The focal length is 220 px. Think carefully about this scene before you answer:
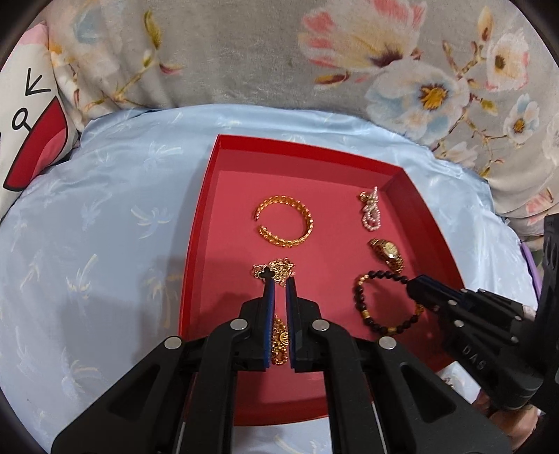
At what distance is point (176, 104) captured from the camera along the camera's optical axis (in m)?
0.292

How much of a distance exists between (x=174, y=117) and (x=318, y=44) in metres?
0.240

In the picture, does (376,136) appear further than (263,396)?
Yes

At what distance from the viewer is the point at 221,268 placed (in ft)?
0.550

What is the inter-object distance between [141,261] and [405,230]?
11.56 inches

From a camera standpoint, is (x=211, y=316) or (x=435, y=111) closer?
(x=211, y=316)

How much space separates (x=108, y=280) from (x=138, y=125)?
0.756ft

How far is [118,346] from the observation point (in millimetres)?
106

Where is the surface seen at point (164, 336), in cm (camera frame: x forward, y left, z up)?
(12.4, 8.3, -7.9)

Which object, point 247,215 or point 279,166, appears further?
point 279,166

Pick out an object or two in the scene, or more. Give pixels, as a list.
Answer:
- gold necklace (278, 271)
- red tray (204, 217)
- gold bangle (285, 222)
- gold chain (281, 342)

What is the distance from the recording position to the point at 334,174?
0.837 ft

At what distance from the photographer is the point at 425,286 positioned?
138 millimetres

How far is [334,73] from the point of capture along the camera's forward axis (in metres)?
0.265

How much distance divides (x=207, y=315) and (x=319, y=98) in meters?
0.347

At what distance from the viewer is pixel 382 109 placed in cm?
31.8

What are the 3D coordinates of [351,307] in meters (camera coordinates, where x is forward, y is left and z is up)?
(0.170, -0.062, -0.070)

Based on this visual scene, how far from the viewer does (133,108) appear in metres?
0.270
